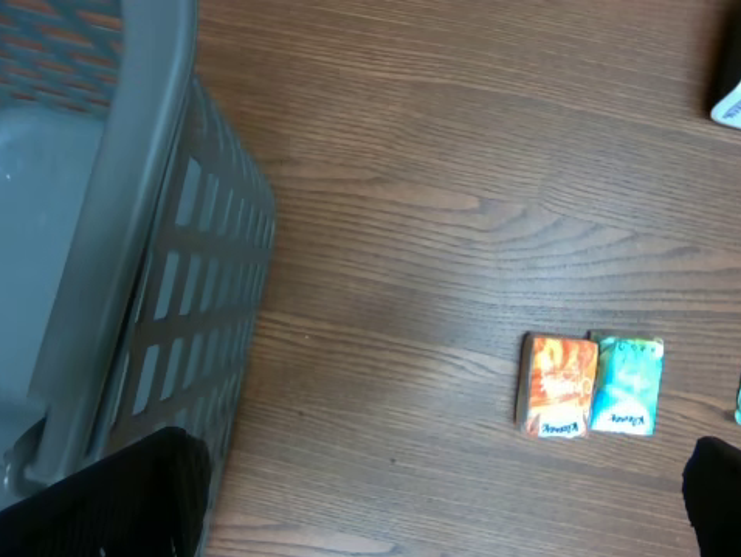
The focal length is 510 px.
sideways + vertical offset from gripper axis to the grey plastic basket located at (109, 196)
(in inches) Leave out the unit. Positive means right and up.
(-3.0, 1.5)
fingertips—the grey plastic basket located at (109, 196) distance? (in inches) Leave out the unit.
3.7
